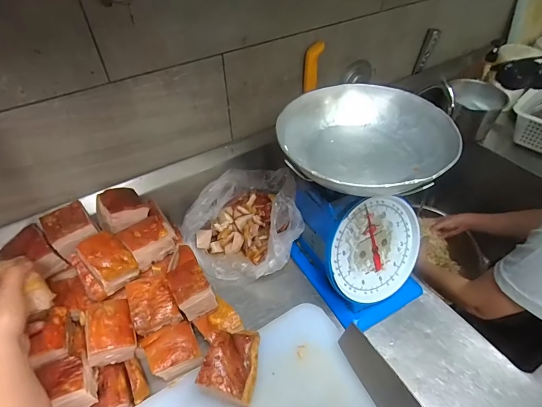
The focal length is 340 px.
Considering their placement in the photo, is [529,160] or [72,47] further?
[529,160]

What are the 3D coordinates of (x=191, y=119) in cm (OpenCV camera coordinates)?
(-15.7, -16.7, 66.8)

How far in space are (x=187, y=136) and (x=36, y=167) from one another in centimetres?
26.3

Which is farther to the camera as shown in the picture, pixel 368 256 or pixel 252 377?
pixel 368 256

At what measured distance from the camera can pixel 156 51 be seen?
55.6cm

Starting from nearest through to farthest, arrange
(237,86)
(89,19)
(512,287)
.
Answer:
(89,19)
(512,287)
(237,86)

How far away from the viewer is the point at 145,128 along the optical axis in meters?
0.626

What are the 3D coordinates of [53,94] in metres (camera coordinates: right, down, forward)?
(-0.328, -0.164, 0.509)

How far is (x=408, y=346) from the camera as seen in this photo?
23.52 inches

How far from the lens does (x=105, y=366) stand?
524 mm

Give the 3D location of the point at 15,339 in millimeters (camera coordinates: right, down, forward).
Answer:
(-292, 155, 386)

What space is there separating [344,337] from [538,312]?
0.319 meters

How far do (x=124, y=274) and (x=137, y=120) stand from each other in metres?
0.273

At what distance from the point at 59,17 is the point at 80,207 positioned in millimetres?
293

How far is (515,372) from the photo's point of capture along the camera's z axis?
1.835ft

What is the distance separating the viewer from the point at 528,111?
888mm

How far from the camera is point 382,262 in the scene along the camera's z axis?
24.21 inches

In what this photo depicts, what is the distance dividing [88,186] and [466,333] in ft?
2.449

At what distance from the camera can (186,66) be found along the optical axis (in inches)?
23.57

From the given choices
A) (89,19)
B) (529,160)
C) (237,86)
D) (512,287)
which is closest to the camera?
(89,19)

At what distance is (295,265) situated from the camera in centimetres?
71.1

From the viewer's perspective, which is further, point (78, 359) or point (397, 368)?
point (397, 368)

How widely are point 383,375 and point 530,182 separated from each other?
787 mm
